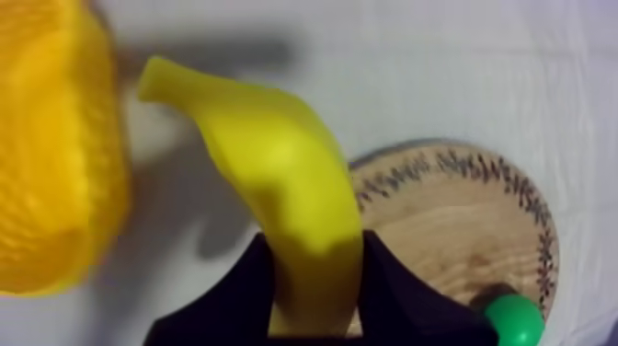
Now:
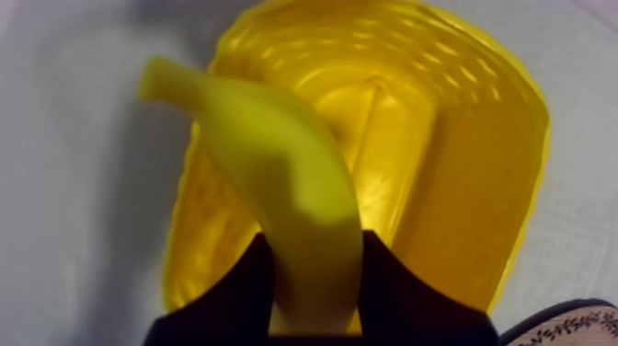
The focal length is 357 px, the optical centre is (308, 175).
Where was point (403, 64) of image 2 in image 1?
[51, 29]
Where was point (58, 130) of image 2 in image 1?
out of view
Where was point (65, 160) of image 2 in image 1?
out of view
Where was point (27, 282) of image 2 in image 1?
out of view
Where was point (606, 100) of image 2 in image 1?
out of view
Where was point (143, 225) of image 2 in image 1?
out of view
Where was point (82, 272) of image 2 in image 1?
out of view
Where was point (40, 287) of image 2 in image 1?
out of view
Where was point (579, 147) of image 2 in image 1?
out of view
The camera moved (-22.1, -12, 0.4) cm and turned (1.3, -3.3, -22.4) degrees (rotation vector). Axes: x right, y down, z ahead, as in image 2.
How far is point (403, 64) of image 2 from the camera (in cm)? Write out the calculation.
Match in image 1: (51, 29)
Lens distortion: too large to triangulate
Estimated depth ≈ 24.9 cm
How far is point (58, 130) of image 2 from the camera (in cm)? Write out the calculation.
Match in image 1: out of view, so can't triangulate
Estimated depth ≈ 29.1 cm
